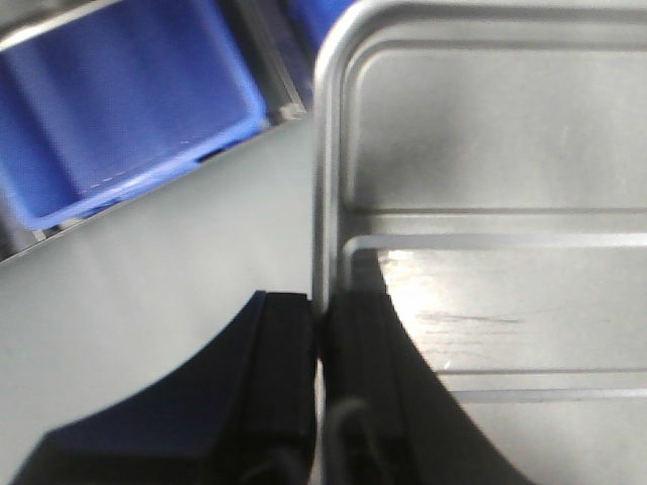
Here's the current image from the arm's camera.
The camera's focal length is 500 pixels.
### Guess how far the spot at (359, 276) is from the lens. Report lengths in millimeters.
123 millimeters

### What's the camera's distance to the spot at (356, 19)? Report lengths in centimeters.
11.0 centimeters

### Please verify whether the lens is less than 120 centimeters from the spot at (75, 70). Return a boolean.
True

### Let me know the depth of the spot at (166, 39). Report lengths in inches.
32.3 inches

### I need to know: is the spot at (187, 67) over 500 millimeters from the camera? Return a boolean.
True

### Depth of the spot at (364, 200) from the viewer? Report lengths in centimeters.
12.8 centimeters

